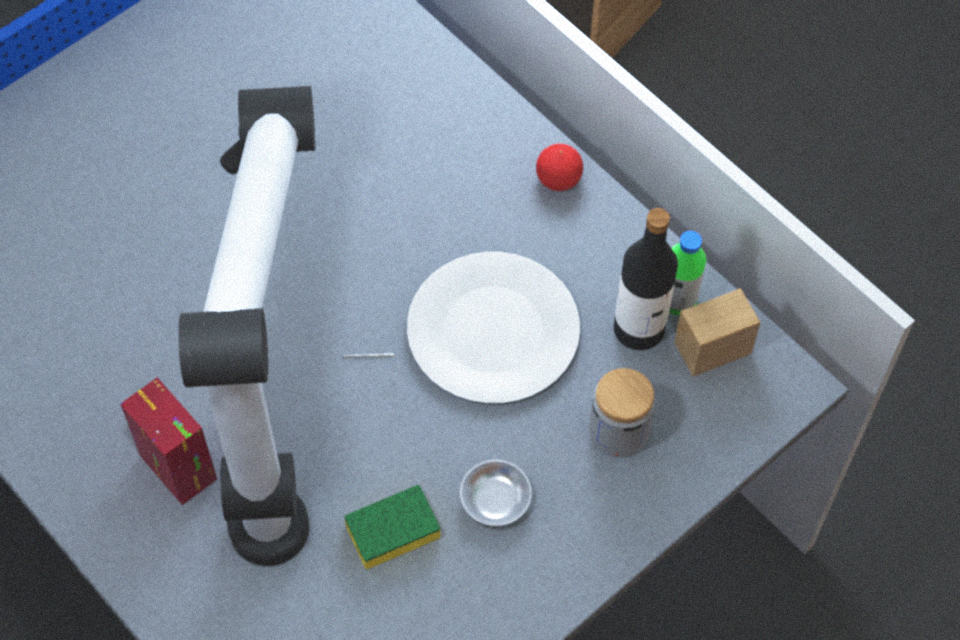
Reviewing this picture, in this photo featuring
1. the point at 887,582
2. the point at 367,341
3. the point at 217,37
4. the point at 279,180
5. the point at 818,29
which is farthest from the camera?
the point at 818,29

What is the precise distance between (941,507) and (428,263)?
47.17 inches

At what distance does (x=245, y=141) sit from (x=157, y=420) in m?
0.40

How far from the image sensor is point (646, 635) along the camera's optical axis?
3.15 m

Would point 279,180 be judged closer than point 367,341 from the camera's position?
Yes

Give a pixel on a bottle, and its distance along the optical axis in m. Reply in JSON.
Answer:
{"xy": [646, 286], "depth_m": 2.424}

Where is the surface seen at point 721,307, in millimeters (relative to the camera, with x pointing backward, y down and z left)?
(-2510, -18, -343)

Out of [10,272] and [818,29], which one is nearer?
[10,272]

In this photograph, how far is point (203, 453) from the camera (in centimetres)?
239.1

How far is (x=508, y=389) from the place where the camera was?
253.8 centimetres

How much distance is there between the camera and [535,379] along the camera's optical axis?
2.55 m

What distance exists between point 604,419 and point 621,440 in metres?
0.05

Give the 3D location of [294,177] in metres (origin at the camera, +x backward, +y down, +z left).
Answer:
(-2.729, -0.220, 0.286)

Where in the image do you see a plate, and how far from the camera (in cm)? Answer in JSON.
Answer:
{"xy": [493, 327], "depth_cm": 259.7}

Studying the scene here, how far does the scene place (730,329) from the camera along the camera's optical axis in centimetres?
249.3

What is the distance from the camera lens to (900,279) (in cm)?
351.2

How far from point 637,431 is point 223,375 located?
69.5 centimetres

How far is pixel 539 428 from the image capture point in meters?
2.52

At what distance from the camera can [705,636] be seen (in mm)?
3147
